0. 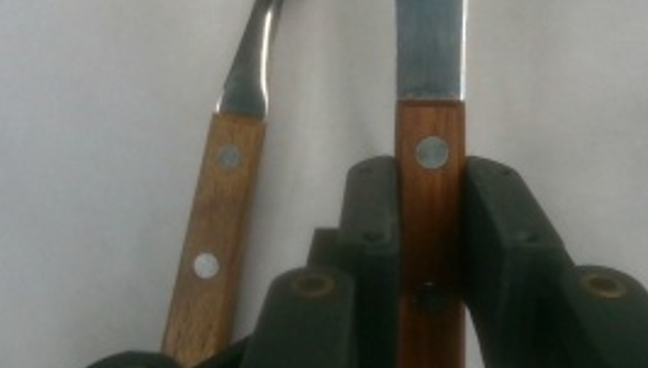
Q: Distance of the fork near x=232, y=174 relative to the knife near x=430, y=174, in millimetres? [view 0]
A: 62
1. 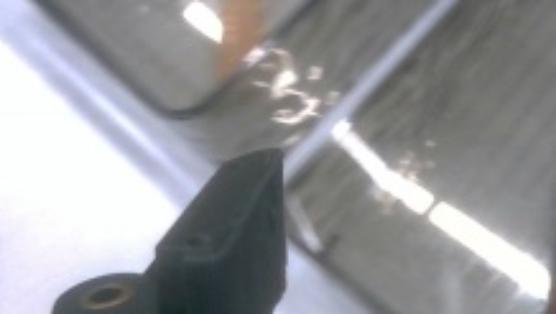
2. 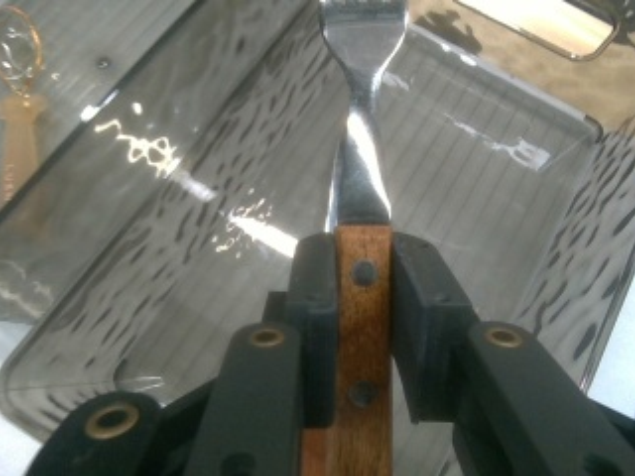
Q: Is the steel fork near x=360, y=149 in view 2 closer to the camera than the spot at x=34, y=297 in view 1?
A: Yes.
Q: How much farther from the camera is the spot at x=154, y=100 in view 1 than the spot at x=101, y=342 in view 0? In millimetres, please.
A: 108
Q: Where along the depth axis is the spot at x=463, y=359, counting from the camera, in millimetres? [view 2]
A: 68
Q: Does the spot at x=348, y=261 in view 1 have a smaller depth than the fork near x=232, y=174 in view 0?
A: No.
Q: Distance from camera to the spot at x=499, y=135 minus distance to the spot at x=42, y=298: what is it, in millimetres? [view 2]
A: 52
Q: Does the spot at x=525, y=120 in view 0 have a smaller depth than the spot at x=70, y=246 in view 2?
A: Yes.
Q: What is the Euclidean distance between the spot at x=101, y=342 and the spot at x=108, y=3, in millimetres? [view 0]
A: 93
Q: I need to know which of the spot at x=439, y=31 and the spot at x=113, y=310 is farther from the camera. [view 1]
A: spot at x=439, y=31
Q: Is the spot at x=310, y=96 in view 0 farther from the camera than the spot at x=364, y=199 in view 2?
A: Yes.
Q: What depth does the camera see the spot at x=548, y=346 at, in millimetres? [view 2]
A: 164
